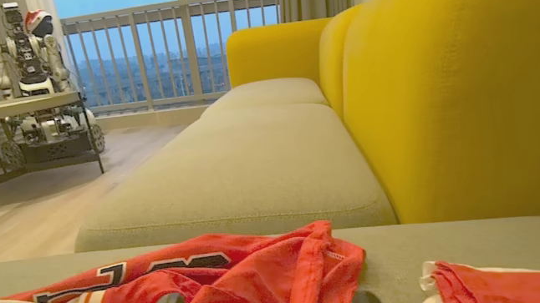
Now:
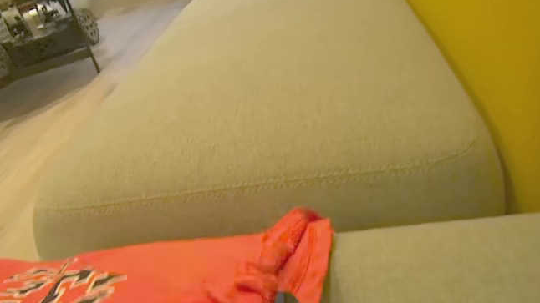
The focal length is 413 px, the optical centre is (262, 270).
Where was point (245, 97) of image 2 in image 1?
[234, 172]
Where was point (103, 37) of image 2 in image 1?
[107, 148]
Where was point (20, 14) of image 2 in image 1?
[38, 123]
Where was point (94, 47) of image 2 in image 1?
[100, 155]
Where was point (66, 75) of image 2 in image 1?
[73, 173]
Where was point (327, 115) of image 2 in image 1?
[286, 182]
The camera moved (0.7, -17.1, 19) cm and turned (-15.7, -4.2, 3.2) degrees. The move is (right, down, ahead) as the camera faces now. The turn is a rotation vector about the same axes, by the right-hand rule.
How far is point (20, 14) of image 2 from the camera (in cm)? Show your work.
Match in image 1: (38, 123)
Lens distortion: too large to triangulate
Estimated depth ≈ 242.1 cm
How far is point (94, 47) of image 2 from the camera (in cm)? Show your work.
Match in image 1: (100, 155)
Lens distortion: small
Corrected for the turn = (100, 155) rotated by (15.7, 4.2, -3.2) degrees = (107, 35)
Disparity in x = 107 - 94 = 13 px
Pixels from centre = 107 - 262 = -155 px
Depth = (focal length * move right - pixels from centre * move ahead) / disparity = (413 * 0.7 - (-155) * 19) / 13 = (289.1 - (-2945)) / 13 = 3234.1 / 13 = 248.8 cm
